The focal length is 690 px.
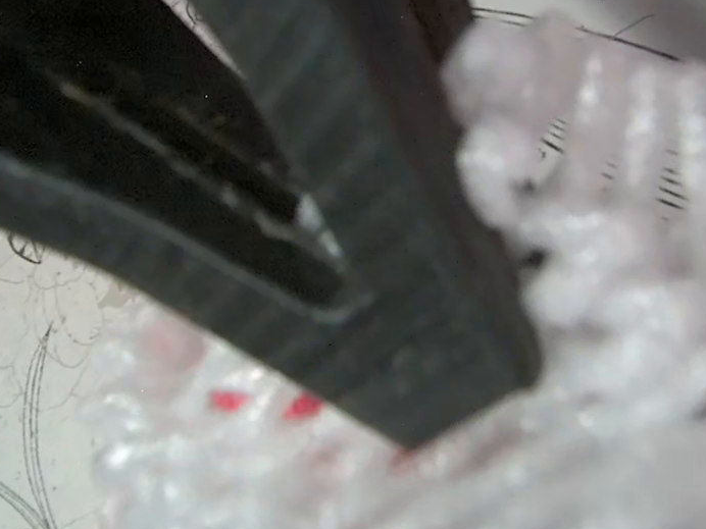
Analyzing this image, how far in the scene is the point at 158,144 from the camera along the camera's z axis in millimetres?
64

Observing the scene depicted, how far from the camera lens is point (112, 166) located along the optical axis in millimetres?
61

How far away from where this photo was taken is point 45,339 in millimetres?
235

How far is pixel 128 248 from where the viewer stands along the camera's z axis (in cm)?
6.1

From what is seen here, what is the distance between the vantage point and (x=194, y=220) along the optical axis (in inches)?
2.35

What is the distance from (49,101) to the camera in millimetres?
64

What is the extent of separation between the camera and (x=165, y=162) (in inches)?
2.48

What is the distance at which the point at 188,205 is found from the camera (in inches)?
2.39

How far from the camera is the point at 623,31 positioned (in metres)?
0.177
